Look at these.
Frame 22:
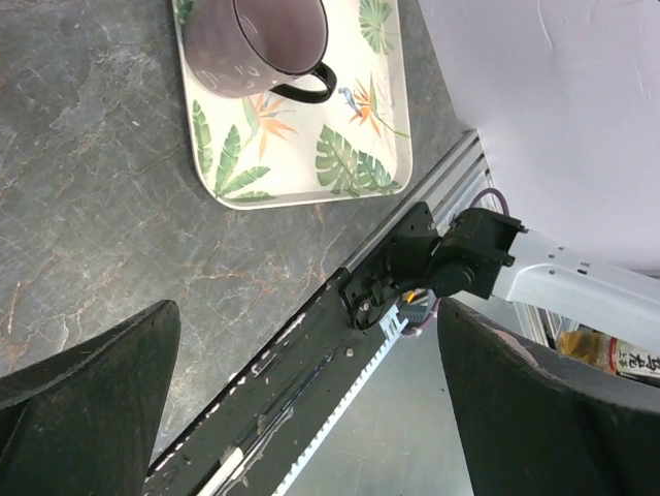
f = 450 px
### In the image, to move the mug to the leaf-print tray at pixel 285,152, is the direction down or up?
down

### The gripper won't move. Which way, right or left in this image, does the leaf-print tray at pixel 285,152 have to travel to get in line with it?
right

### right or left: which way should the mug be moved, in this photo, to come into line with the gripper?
right

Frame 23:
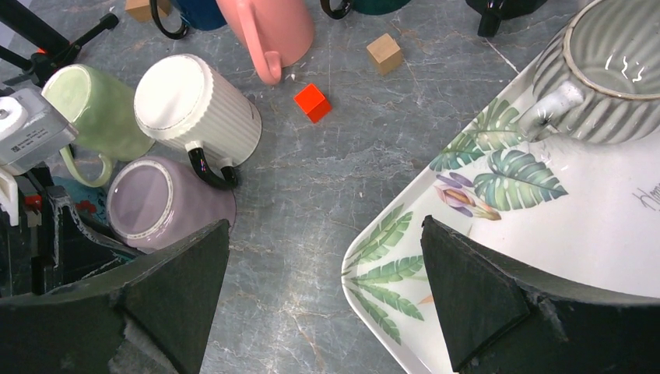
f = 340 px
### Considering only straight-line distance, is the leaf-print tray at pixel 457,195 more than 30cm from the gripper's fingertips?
no

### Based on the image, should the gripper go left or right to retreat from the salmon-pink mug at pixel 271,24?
right

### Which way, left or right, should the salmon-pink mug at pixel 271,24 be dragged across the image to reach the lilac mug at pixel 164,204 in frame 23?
left

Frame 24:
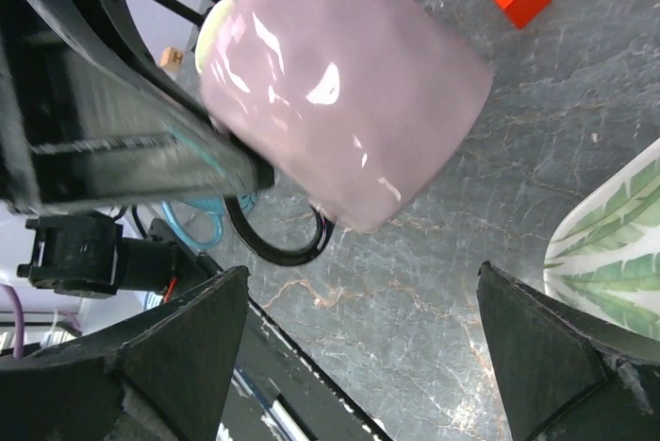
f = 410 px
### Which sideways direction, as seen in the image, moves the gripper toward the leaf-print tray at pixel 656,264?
right

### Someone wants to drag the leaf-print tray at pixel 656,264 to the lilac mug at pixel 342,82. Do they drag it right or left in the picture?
left

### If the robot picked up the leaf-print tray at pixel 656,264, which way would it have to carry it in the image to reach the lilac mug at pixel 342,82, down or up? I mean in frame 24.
up

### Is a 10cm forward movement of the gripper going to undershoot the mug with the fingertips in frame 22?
yes

